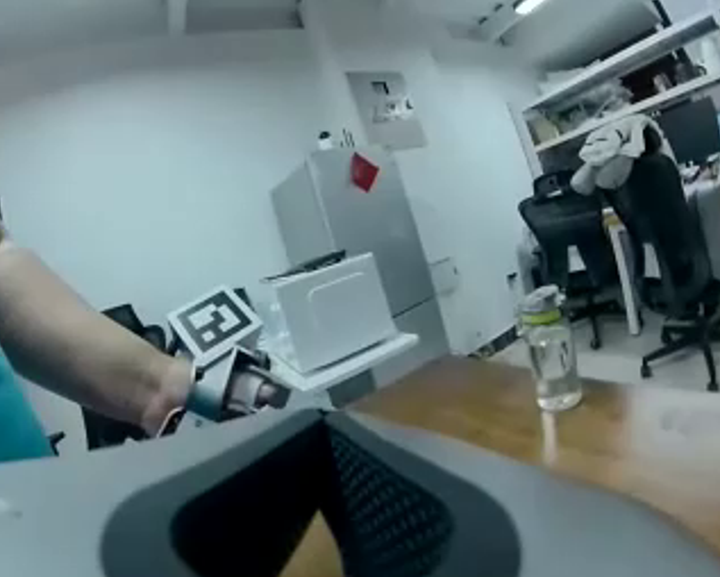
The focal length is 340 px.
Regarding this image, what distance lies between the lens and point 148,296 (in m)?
2.232

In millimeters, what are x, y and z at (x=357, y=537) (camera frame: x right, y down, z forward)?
(0, 75, 94)

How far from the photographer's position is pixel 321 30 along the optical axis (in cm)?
268.4

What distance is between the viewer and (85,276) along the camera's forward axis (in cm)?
203.3

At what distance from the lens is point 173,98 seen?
230.1 cm

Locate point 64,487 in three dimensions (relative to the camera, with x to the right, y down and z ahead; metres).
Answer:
(-0.060, 0.044, 0.053)

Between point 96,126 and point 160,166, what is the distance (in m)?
0.646

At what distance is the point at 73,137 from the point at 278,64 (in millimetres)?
1879

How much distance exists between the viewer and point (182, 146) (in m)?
2.337

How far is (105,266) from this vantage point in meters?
2.097

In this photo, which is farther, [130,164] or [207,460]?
[130,164]

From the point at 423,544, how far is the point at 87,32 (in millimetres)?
3657

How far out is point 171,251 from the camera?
230.3 cm

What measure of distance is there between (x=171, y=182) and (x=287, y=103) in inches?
48.58

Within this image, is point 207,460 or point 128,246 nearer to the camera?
point 207,460

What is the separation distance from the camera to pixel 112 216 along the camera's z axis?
2.114 m

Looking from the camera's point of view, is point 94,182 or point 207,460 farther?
point 94,182

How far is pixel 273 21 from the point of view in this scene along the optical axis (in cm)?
267.0

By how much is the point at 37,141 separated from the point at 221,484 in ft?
10.511

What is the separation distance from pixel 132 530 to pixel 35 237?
116.20 inches

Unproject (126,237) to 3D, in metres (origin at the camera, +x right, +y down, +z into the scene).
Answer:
(-1.704, -0.339, 2.161)
